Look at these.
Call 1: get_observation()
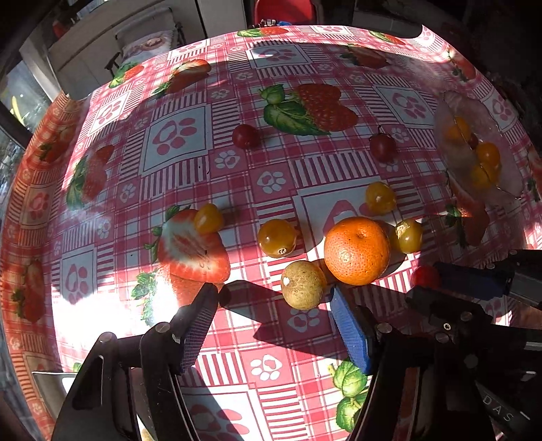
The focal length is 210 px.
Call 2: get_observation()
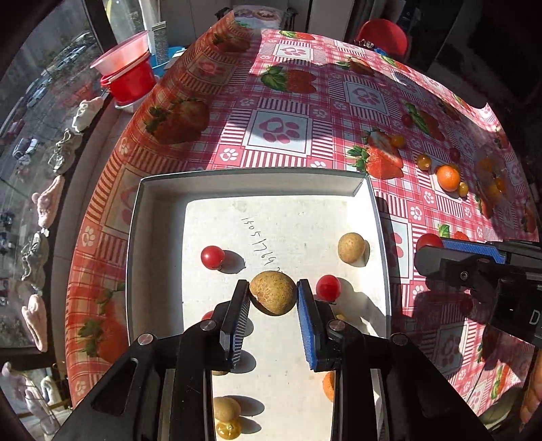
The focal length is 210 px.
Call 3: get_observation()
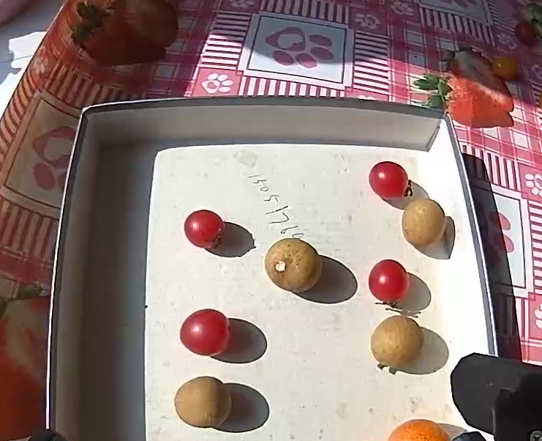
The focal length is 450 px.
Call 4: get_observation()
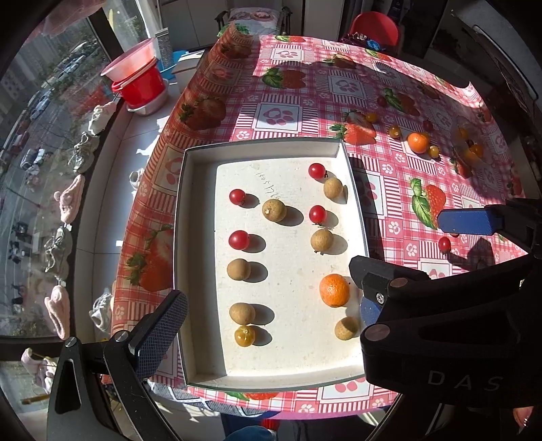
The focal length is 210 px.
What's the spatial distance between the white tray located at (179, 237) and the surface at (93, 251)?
approx. 1.083 metres
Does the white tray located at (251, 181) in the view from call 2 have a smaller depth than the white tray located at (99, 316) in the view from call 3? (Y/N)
Y
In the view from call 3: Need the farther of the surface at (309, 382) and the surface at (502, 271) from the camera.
the surface at (502, 271)
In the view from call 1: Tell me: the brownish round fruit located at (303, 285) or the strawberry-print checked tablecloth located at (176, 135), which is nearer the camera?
the brownish round fruit
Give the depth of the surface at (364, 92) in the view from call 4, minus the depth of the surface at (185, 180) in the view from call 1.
0.178 metres
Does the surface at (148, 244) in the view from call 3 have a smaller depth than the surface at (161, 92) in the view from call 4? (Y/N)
Y
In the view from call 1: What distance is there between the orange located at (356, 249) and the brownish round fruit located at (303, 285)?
approx. 0.033 metres
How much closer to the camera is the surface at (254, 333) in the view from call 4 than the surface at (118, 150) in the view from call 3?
0.049 metres
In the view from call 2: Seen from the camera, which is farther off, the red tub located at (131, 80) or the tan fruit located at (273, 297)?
the red tub
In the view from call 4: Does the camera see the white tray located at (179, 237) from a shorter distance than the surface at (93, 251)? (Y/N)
Y
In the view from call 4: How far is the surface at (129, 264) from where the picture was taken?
approx. 0.203 metres
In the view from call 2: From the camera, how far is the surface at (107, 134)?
approx. 0.888 metres
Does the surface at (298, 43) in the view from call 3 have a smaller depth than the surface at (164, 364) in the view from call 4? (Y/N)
N
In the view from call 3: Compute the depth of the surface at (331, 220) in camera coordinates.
approx. 0.249 metres
